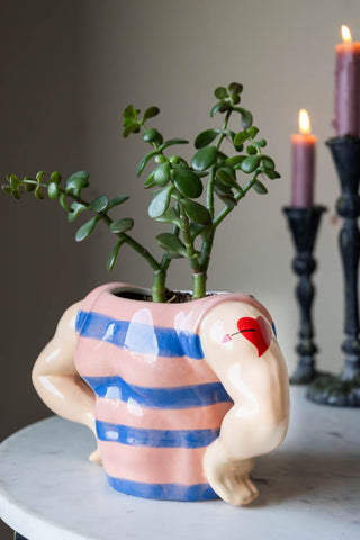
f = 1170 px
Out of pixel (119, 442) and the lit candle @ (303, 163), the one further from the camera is the lit candle @ (303, 163).
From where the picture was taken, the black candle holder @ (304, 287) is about 104.7 centimeters away.
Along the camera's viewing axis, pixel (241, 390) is 63.6 centimeters out.
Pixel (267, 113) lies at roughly 140.1 centimeters from the camera.
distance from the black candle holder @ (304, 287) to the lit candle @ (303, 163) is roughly 11.1 centimeters
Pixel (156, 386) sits 65.4 centimeters from the camera.
